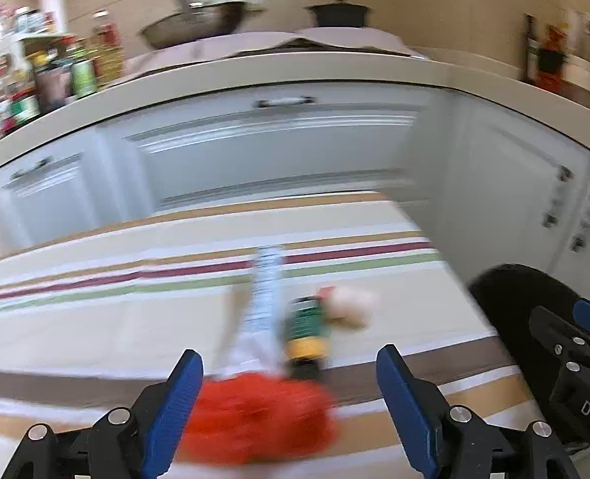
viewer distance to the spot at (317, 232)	31.8cm
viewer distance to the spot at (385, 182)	73.8cm
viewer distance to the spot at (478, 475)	4.4cm
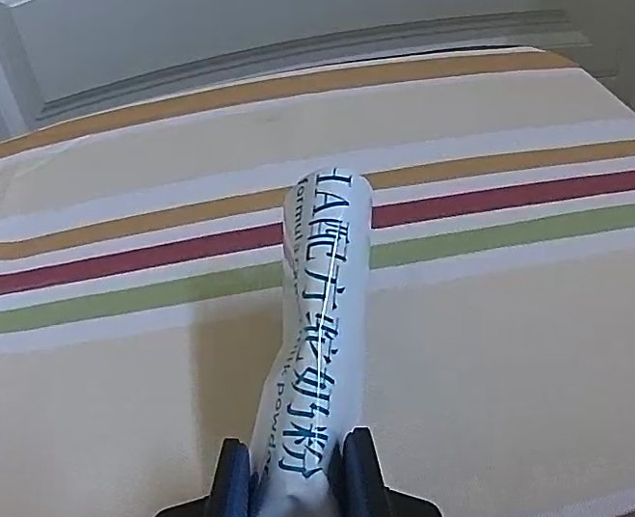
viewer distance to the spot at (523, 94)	26.0cm
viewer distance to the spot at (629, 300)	16.4cm
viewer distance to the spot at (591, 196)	20.1cm
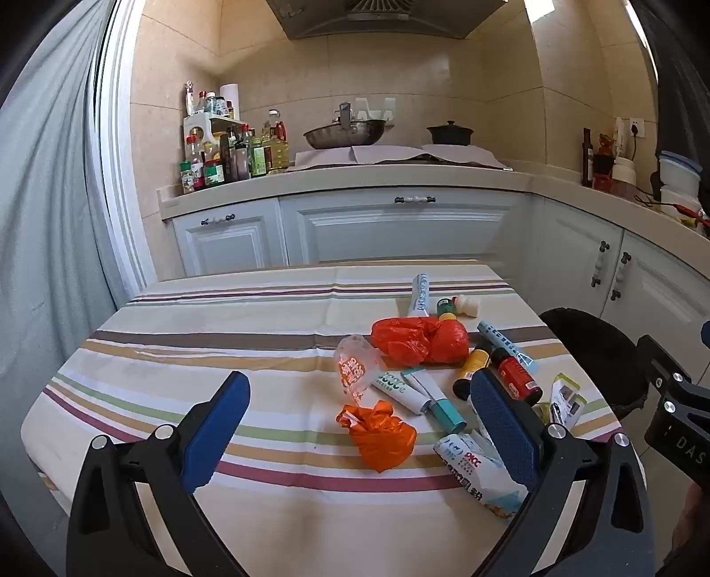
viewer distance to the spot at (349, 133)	80.7cm
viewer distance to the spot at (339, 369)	21.2cm
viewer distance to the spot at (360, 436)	17.3cm
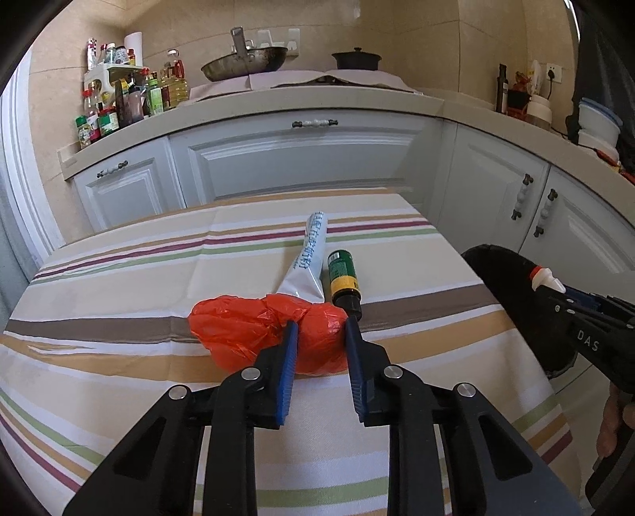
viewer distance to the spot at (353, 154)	64.0cm
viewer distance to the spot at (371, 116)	56.8cm
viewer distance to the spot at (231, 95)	45.0cm
